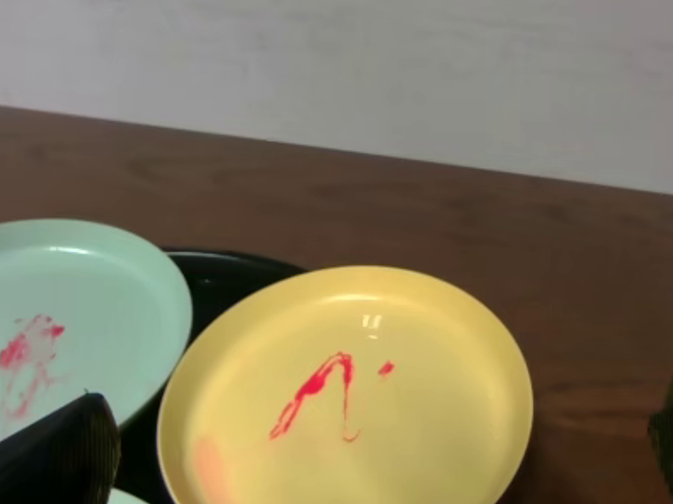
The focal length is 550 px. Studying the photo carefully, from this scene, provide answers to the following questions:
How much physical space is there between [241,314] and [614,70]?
440 millimetres

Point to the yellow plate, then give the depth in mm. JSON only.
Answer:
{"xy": [345, 409], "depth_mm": 295}

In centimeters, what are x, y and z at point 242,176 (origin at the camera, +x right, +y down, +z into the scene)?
(-9.3, -7.7, 56.2)

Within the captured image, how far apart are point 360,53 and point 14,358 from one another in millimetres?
417

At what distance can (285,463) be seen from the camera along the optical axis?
10.76 inches

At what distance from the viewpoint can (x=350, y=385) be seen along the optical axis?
1.009 feet

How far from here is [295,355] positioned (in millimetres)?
327

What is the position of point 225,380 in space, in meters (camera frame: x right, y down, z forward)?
(-0.061, 0.071, 0.316)

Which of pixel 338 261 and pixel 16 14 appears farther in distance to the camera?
pixel 16 14

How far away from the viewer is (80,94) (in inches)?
26.04

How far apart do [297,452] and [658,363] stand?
247mm

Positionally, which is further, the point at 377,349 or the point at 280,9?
the point at 280,9

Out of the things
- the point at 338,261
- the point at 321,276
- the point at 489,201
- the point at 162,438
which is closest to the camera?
the point at 162,438

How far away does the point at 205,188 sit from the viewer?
21.12 inches

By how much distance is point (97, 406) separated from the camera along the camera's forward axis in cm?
9.4

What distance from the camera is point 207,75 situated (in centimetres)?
61.6

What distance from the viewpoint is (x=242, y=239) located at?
466 millimetres

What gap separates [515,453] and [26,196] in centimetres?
46.5
